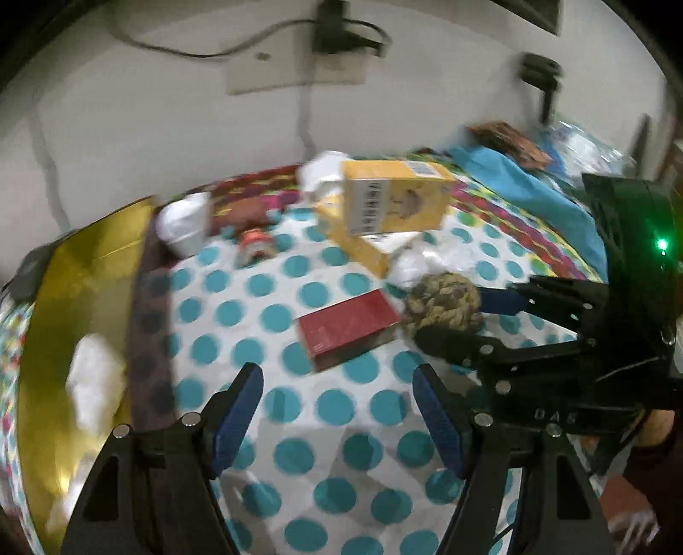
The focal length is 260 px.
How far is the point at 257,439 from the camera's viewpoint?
0.136m

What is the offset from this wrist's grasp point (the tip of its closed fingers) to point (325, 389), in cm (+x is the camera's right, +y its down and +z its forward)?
(-0.7, 2.5, 2.8)

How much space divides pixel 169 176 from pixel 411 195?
0.995ft

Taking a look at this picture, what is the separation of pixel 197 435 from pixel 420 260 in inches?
6.68

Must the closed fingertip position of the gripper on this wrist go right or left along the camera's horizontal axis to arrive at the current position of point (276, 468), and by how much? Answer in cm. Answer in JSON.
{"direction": "left", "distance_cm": 3.5}

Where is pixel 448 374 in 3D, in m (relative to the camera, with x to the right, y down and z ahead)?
(0.077, 0.055, 0.164)

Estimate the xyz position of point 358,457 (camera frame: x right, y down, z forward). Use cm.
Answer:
(1.3, 9.6, 13.3)

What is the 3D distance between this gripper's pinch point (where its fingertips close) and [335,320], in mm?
31

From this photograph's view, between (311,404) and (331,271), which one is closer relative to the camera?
(311,404)

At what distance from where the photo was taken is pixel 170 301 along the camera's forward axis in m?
0.191

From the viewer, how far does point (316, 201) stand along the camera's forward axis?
0.830 feet

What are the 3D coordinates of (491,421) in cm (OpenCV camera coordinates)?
(5.0, 4.1, 6.7)

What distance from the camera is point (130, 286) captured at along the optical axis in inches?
7.61

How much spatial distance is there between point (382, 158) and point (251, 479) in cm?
40.4

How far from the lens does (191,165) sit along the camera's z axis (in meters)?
0.271

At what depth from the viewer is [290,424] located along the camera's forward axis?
14.4cm

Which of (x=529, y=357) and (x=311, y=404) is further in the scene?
(x=311, y=404)

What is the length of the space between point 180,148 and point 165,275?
0.582 feet

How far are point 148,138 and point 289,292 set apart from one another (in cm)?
27.3

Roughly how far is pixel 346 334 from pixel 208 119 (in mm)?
296

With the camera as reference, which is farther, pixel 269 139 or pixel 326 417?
pixel 269 139

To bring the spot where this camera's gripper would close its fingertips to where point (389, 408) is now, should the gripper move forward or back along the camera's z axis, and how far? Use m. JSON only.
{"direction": "forward", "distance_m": 0.021}

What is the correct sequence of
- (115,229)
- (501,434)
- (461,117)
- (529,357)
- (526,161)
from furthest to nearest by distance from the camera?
(461,117) > (526,161) > (115,229) > (529,357) > (501,434)

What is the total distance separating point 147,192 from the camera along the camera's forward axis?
269mm

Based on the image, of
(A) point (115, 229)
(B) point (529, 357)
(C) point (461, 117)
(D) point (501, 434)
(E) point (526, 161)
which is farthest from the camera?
(C) point (461, 117)

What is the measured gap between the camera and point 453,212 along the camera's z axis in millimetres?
272

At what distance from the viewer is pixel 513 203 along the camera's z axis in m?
0.302
